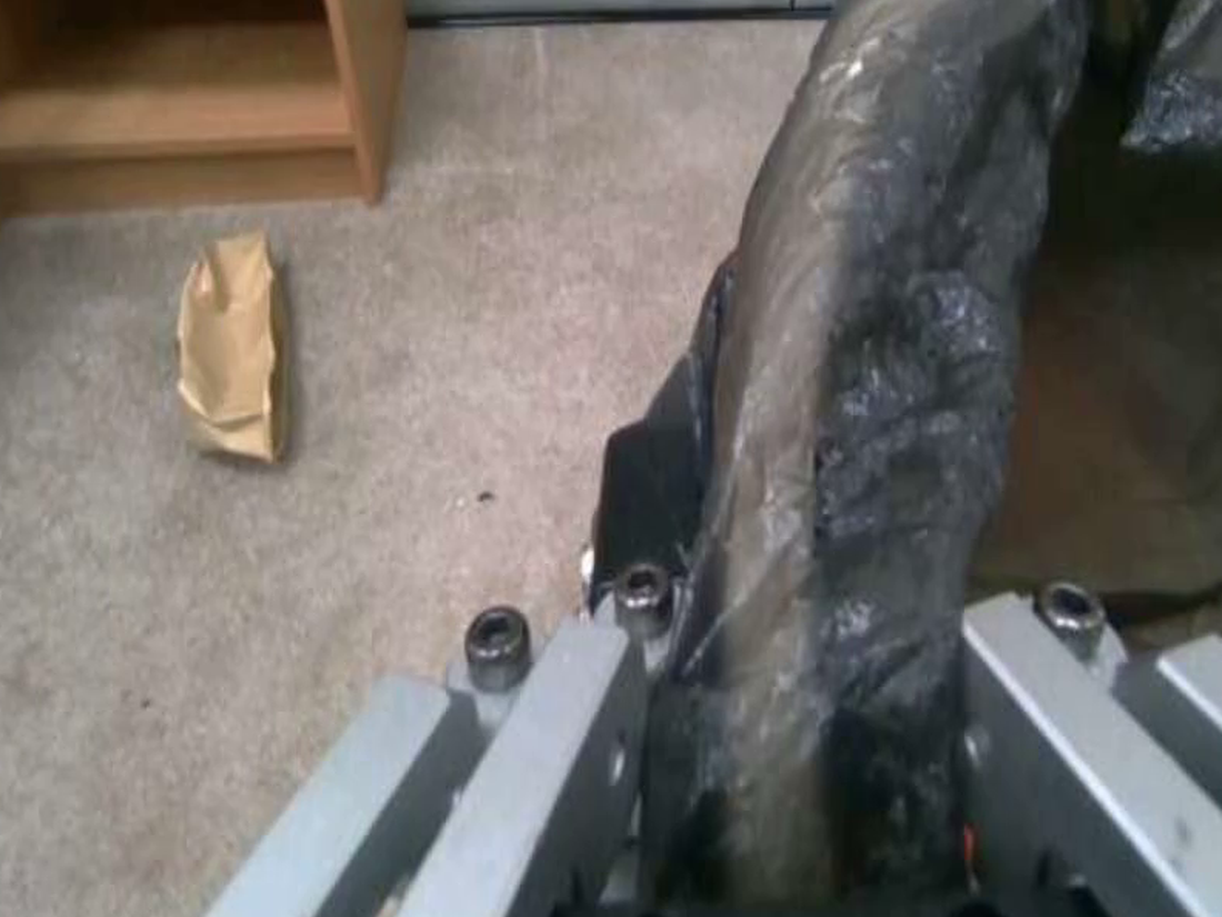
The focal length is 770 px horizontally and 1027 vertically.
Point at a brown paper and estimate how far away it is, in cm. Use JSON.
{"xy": [233, 391], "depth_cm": 67.3}
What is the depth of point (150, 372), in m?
0.727
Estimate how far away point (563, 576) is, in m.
0.640
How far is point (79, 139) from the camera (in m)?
0.805
